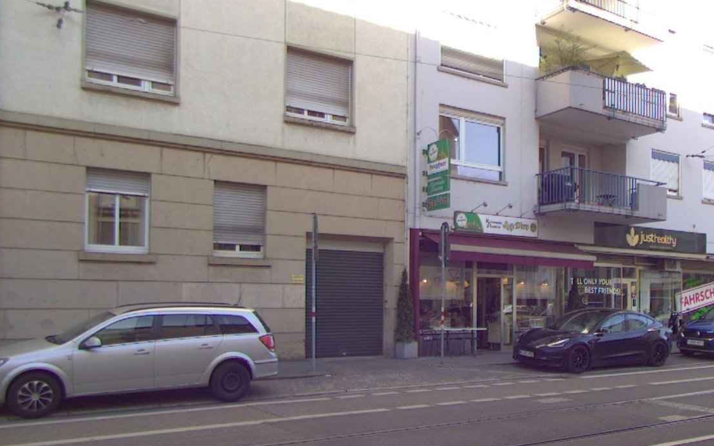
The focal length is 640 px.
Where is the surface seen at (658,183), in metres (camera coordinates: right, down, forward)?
(9.50, -1.22, 19.29)

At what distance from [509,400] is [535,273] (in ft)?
37.1

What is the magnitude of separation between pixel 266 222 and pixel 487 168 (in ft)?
23.4

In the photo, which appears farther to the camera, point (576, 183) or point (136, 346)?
point (576, 183)

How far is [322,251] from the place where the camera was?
16.0 meters

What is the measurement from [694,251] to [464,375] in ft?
46.5

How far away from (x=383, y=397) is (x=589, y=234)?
12420 millimetres

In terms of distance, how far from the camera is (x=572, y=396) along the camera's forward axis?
363 inches

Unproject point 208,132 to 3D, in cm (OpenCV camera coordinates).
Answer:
(-318, -186, 1465)

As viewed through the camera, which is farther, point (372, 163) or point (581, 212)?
point (581, 212)

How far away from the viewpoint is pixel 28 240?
1292cm

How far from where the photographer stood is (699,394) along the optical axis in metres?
8.97

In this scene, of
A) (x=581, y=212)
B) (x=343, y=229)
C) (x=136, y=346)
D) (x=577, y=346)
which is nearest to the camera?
(x=136, y=346)

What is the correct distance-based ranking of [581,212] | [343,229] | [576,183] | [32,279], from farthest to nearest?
[581,212]
[576,183]
[343,229]
[32,279]

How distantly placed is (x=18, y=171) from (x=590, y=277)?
16.3m

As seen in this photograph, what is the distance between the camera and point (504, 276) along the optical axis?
62.6 feet

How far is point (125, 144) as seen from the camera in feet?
45.4

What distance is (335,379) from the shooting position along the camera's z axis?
12.0 m

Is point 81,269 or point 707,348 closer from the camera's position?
point 81,269

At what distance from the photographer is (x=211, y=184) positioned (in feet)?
48.4

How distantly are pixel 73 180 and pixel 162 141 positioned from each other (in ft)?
6.18

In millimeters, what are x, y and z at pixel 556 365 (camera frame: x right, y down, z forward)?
(4688, 3200, 14336)

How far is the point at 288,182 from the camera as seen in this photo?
1537 centimetres
